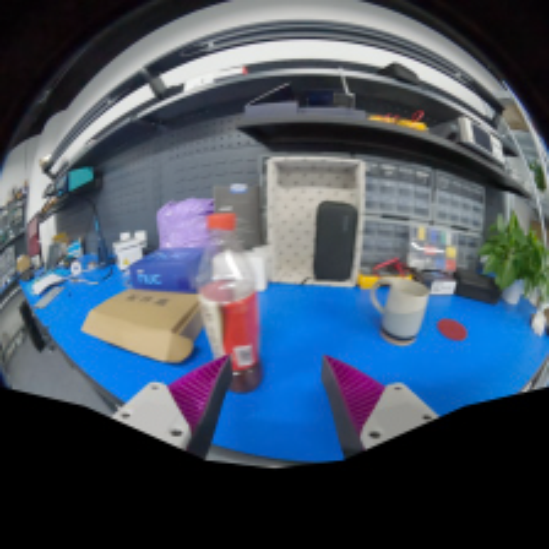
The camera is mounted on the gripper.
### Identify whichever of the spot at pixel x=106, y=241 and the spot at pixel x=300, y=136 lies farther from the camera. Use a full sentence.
Comparing how far the spot at pixel x=106, y=241 and the spot at pixel x=300, y=136 are from the camera, the farther is the spot at pixel x=106, y=241.

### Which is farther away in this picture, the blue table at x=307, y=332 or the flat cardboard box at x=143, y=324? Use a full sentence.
Of the pair the blue table at x=307, y=332 and the flat cardboard box at x=143, y=324, the one farther out is the blue table.

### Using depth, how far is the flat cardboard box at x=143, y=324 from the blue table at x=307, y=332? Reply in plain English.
Straight-line distance, the flat cardboard box at x=143, y=324 to the blue table at x=307, y=332: 11.7 inches.

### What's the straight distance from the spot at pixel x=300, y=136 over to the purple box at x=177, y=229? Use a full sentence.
The spot at pixel x=300, y=136 and the purple box at x=177, y=229 sit about 19.5 inches from each other.

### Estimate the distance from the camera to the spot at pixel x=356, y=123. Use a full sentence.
In this image, the depth of the spot at pixel x=356, y=123 is roughly 15.1 inches.

